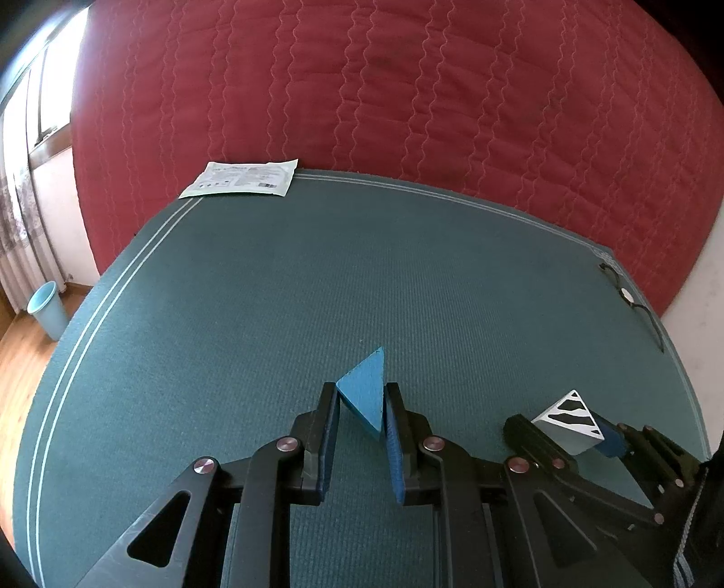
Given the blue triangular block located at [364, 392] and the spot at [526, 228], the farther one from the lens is the spot at [526, 228].
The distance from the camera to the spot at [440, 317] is 0.195 m.
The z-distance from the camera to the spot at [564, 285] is 0.262 m.
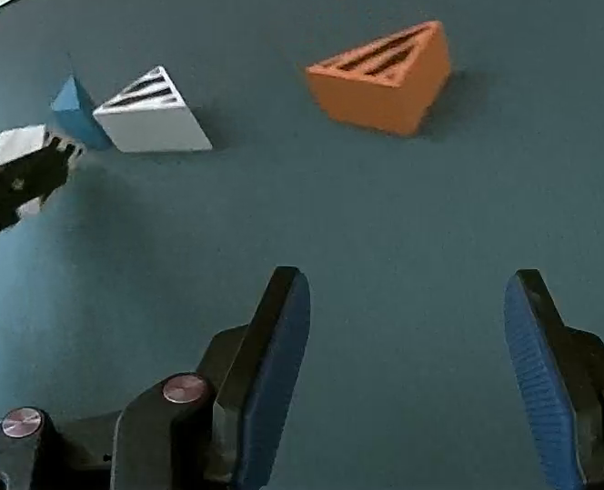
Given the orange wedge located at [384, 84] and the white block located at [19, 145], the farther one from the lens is the white block.
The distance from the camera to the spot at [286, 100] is 0.256 m.
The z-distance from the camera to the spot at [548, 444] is 0.078 m.
